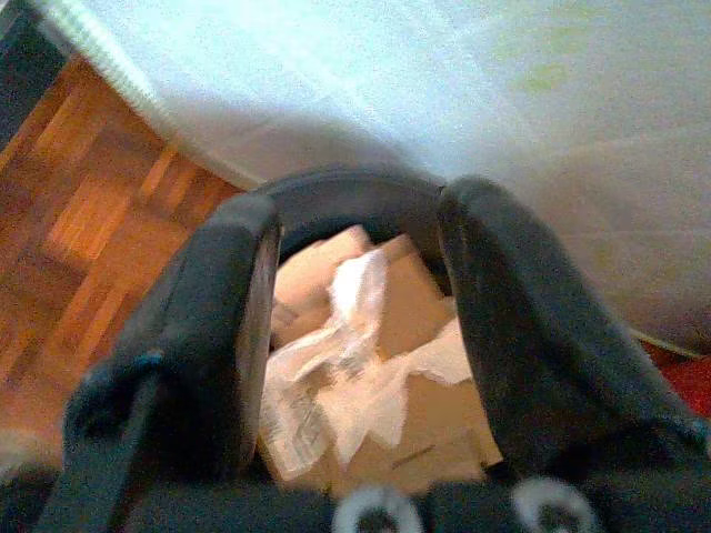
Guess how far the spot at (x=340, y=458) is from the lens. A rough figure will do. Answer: 0.38 m
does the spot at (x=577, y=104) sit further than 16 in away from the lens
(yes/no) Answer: no
